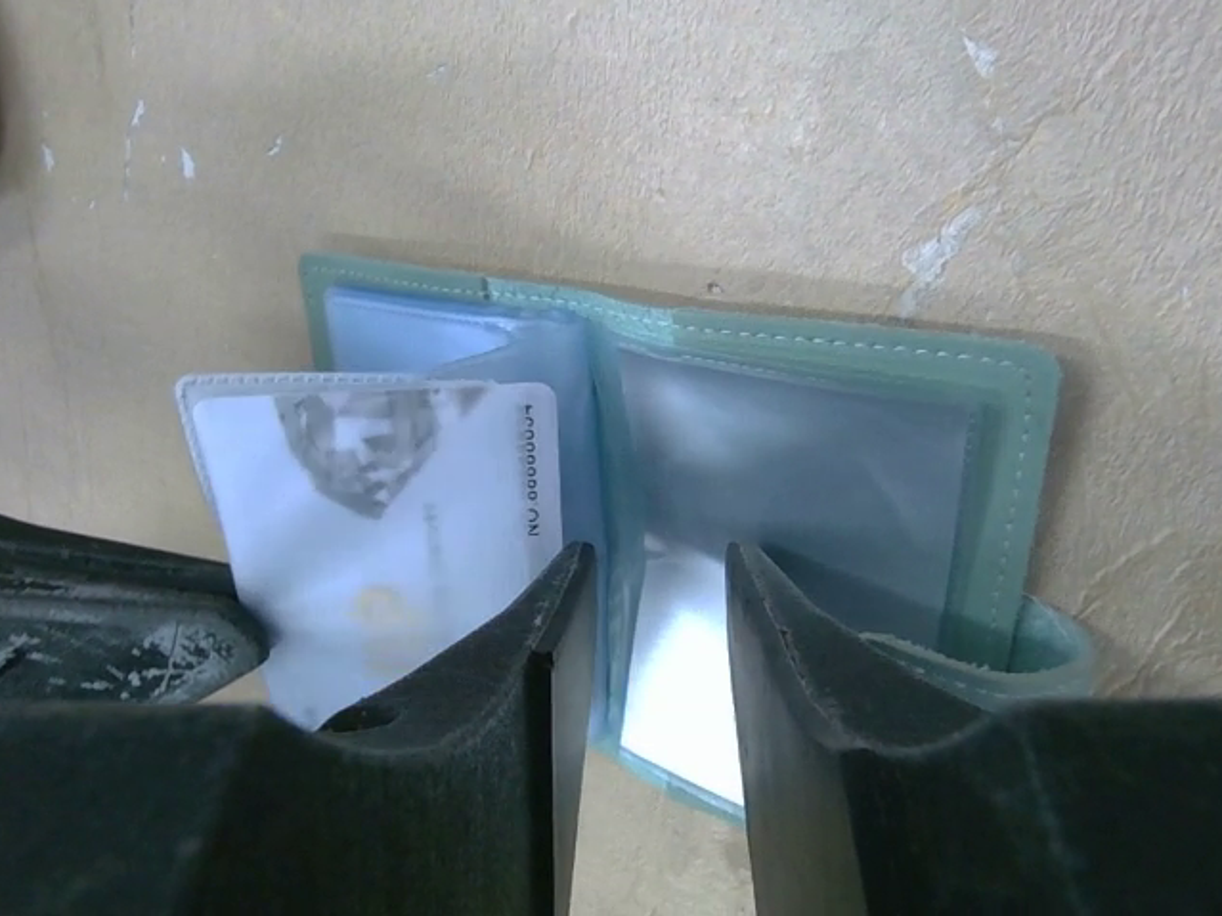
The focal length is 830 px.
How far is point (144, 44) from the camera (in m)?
0.202
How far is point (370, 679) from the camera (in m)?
0.143
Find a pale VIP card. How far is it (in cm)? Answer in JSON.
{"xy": [379, 482], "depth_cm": 13.2}
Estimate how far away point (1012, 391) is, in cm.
12.1
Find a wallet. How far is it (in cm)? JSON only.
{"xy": [823, 440], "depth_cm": 13.7}
